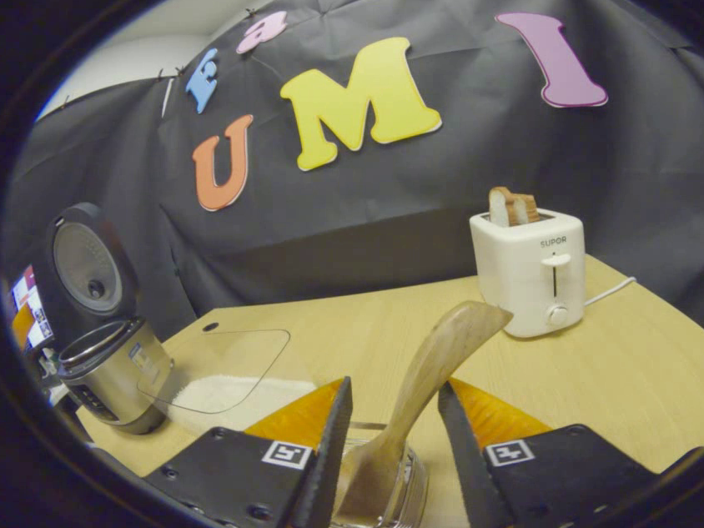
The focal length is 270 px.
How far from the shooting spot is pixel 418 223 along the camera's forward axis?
53.6 cm

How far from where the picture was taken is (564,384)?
0.198 m

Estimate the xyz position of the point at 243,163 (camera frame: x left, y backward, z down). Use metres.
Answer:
(0.321, -0.702, -0.328)

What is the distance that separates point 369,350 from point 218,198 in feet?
2.340

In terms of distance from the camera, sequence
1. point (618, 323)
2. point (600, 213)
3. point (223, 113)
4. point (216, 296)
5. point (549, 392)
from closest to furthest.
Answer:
1. point (549, 392)
2. point (618, 323)
3. point (600, 213)
4. point (223, 113)
5. point (216, 296)

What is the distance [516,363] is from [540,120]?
1.523 feet

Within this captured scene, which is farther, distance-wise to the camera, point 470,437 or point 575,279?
point 575,279

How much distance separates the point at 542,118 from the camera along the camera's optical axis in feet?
1.109

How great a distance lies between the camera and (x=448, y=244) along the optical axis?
535 mm

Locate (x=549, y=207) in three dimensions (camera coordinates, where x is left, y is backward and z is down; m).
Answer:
(-0.374, -0.420, -0.133)

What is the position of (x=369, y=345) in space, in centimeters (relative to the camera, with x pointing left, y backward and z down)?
(-2.5, -41.5, 14.5)

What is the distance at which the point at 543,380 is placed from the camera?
8.57 inches

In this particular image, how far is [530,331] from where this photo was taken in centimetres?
29.4

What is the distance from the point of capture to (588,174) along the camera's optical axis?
0.350 meters

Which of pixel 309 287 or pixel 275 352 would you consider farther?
pixel 309 287

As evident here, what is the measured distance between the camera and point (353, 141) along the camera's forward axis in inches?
20.97

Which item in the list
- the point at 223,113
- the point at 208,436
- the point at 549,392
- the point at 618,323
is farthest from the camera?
the point at 223,113

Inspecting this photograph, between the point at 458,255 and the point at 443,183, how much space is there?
0.173 m

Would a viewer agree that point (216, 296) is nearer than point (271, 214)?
No

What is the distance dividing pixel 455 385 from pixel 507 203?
0.330 m

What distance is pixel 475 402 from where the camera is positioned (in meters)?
0.098

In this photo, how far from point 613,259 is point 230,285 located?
1.092 meters

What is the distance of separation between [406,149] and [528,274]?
0.355m
